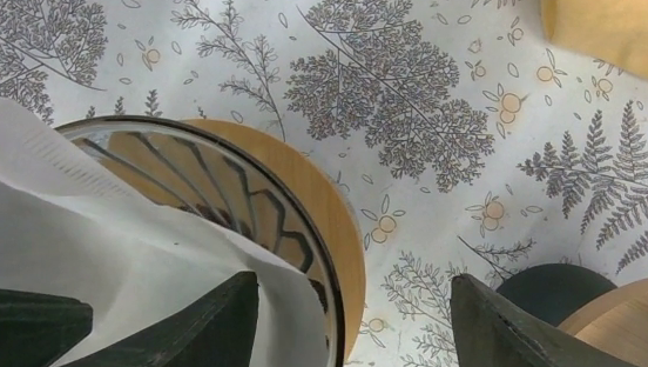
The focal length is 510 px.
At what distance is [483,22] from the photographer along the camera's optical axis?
0.921 ft

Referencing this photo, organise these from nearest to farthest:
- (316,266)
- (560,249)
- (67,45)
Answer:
(316,266)
(560,249)
(67,45)

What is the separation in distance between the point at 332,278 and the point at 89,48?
24.1cm

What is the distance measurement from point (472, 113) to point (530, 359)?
219 millimetres

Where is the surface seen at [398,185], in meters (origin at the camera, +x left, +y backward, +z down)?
(-0.042, -0.285, 0.001)

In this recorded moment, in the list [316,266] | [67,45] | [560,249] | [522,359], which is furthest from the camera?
[67,45]

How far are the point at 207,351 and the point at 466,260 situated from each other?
21.1cm

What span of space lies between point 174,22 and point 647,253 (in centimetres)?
29.6

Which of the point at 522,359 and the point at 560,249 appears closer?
the point at 522,359

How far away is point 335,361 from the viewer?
0.419 ft

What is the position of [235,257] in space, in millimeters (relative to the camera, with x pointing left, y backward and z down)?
(24, -138, 20)

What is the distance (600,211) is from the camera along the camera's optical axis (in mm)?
274

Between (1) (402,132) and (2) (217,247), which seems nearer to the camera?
(2) (217,247)

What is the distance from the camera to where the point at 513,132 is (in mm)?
279

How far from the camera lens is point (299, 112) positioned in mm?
291

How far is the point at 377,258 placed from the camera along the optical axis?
28.6cm

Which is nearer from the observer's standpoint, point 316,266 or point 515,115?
point 316,266

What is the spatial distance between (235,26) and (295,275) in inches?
8.02

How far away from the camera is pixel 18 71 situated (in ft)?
1.007

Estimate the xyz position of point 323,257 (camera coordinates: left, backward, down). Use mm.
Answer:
(0, -128, 19)

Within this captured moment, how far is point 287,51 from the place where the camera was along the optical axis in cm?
29.1

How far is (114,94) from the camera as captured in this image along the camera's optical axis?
0.301m
